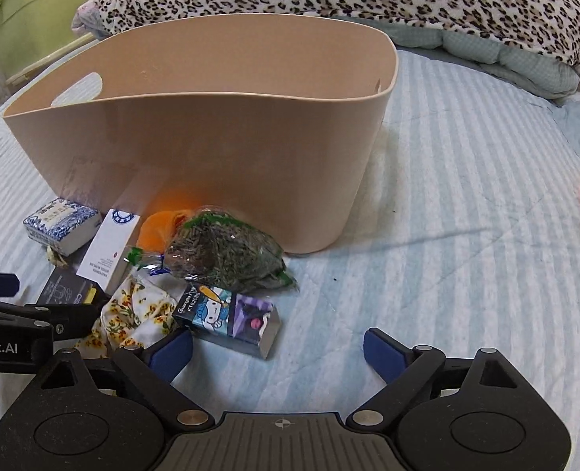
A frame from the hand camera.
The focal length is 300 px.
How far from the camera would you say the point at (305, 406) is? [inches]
5.1 inches or so.

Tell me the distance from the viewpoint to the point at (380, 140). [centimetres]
Around 27.6 centimetres.

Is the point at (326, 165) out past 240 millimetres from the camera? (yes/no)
no

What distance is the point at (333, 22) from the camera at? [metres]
Somewhere near 0.219 metres.

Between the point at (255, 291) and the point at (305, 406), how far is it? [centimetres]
About 7.2 centimetres apart.

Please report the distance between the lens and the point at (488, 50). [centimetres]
45.9 centimetres from the camera.

